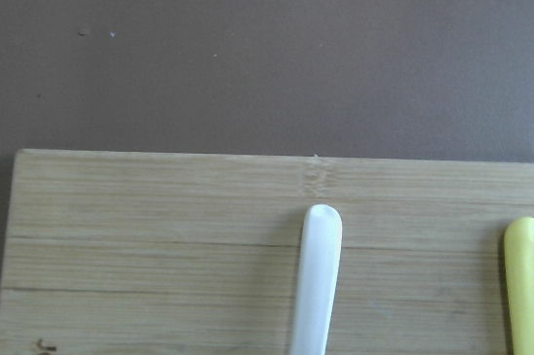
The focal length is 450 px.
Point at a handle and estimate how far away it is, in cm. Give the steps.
Pixel: (321, 244)
Endpoints: (298, 284), (334, 288)
Span in the image = √((334 − 298)² + (288 − 284)²) = 36 px
Real span ≈ 1.6 cm
Depth = focal length × real span ÷ span in the image = 450 × 1.6 ÷ 36 = 20.0 cm
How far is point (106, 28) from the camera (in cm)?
24.0
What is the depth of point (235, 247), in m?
0.21
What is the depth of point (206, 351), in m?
0.20
